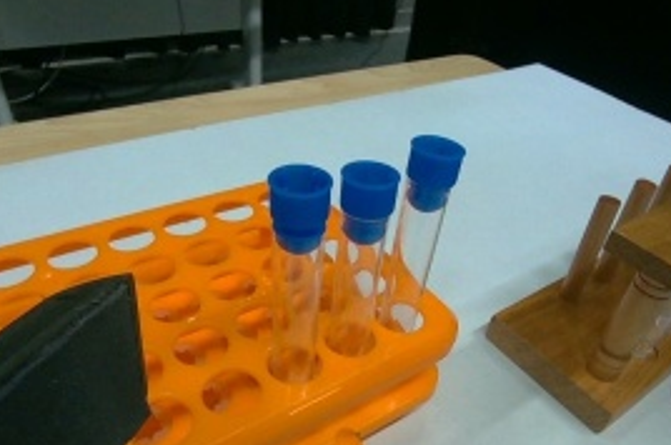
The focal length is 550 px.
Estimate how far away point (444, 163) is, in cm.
15.8
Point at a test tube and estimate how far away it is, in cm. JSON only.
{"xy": [301, 183], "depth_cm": 14.0}
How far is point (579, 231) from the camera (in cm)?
35.1
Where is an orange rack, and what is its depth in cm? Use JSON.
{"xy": [241, 431], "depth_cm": 15.8}
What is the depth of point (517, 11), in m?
1.229
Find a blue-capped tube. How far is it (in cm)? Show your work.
Position in the image: (371, 178)
Endpoints: (336, 256), (381, 260)
Size in the image = √((381 - 336)² + (260 - 256)²) = 45 px
True size ≈ 1.3 cm
Distance from the camera = focal length · true size / size in the image = 550 · 1.3 / 45 = 15.9 cm
